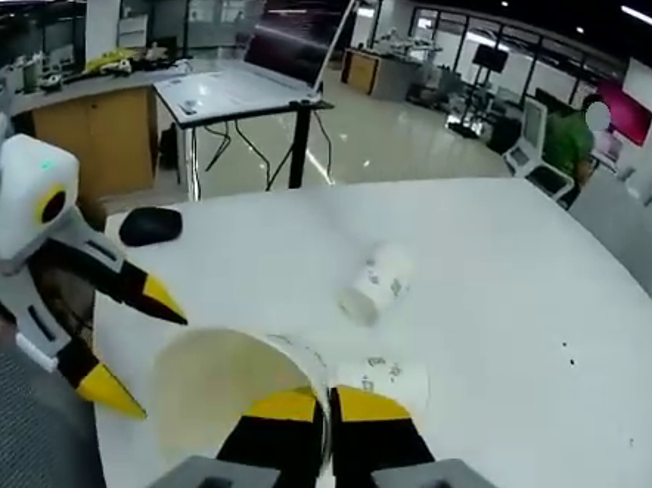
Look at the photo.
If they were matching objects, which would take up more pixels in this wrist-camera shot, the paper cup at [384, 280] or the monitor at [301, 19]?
the paper cup
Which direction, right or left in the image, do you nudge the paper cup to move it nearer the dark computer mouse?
left
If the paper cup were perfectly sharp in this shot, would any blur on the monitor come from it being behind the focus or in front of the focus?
behind the focus
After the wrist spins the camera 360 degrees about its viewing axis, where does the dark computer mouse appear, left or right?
left
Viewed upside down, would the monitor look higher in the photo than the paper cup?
no
